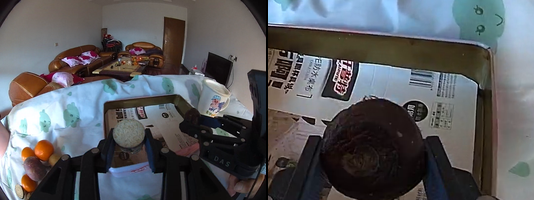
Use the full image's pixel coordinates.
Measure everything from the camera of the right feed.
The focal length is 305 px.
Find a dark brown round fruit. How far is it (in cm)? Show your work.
Position in the image: (373, 156)
Edge pixels: (327, 177), (419, 128)
Apparent size = √((419 - 327)² + (177 - 128)²) = 104 px
Actual size ≈ 3.8 cm
Distance = focal length × actual size / apparent size = 305 × 3.8 / 104 = 11.1 cm
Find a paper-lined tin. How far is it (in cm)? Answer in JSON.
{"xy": [363, 36], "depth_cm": 22.2}
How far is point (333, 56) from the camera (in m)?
0.24
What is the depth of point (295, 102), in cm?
23.0
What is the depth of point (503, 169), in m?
0.17
